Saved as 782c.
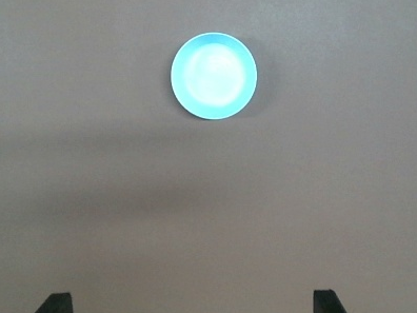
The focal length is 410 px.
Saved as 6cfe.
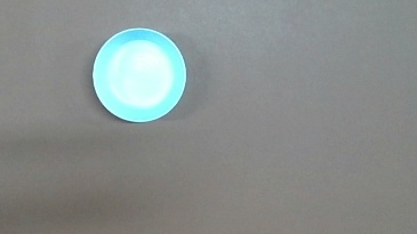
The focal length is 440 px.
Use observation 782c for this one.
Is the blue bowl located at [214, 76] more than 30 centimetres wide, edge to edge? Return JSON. {"estimate": false}
